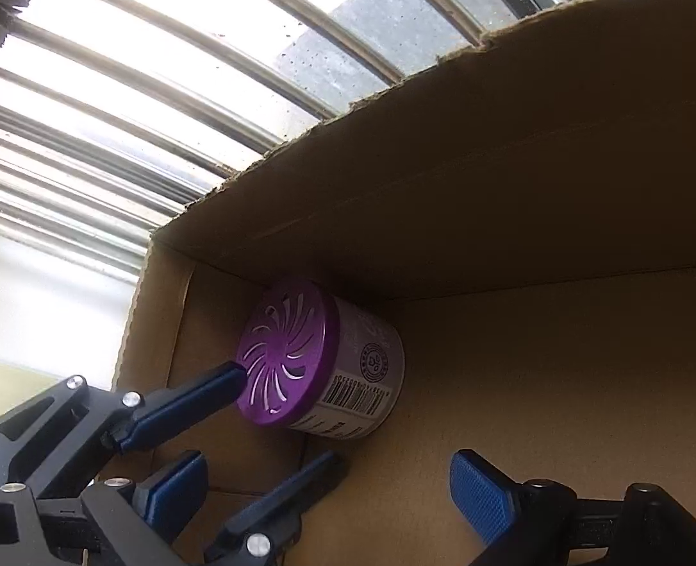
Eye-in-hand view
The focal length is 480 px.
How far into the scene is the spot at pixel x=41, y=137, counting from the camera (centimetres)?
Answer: 70.8 cm
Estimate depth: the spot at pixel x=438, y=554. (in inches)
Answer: 6.4 in
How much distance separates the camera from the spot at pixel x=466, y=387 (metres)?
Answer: 0.184 m
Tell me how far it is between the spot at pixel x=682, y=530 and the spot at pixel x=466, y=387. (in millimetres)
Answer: 125 mm
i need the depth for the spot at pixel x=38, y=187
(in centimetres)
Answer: 92.8 cm
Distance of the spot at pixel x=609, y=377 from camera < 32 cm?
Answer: Yes
